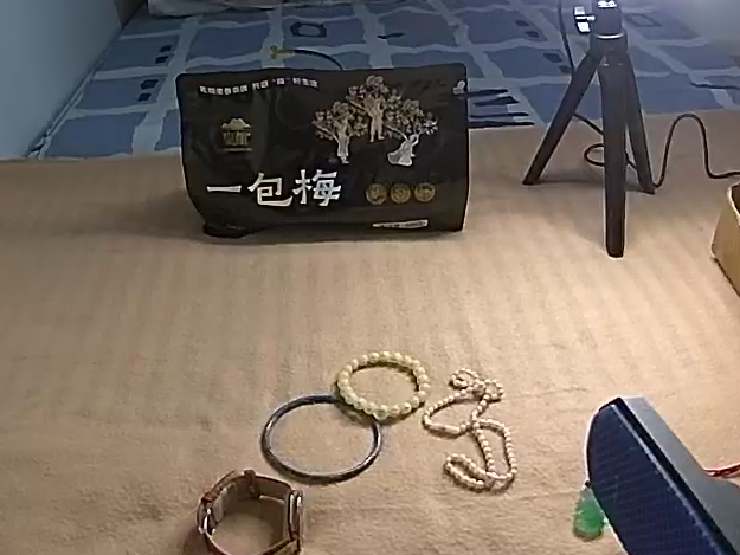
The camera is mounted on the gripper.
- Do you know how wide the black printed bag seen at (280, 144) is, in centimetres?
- 13.0 cm
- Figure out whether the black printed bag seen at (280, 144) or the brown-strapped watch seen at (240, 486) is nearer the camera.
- The brown-strapped watch
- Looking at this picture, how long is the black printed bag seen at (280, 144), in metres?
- 0.235 m
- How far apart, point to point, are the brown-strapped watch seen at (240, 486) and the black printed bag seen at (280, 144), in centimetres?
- 29.6 cm
